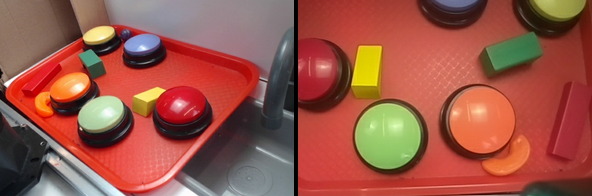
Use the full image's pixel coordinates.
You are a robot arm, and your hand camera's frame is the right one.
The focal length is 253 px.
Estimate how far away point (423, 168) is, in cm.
29.5
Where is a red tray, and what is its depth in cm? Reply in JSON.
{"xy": [414, 175], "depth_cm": 29.5}
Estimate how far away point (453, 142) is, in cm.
27.8
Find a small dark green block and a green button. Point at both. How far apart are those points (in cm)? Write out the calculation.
Small dark green block: pixel (512, 53), depth ≈ 27.5 cm
Green button: pixel (389, 136), depth ≈ 26.7 cm
Difference in the image plane ≈ 16.2 cm
Depth difference = 27.5 - 26.7 = 0.8 cm
Straight-line distance = √(difference in the image plane² + depth difference²) = √(16.2² + 0.8²) = 16.2 cm
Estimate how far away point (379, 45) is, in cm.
30.5
